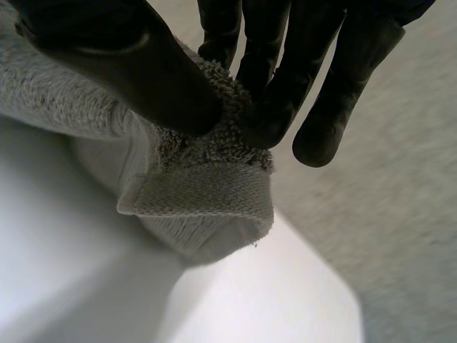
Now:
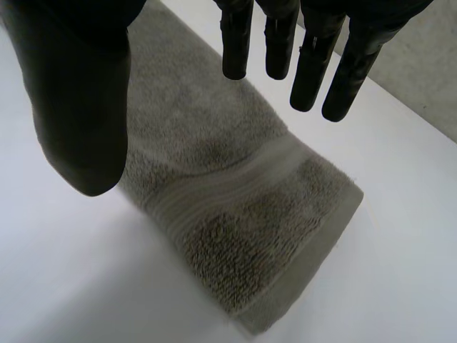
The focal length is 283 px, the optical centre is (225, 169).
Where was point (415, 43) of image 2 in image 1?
[287, 159]
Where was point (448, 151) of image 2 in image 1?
[307, 250]
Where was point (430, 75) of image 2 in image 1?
[297, 185]
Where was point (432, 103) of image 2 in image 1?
[299, 207]
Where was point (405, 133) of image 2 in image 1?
[275, 232]
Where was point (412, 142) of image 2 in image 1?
[279, 241]
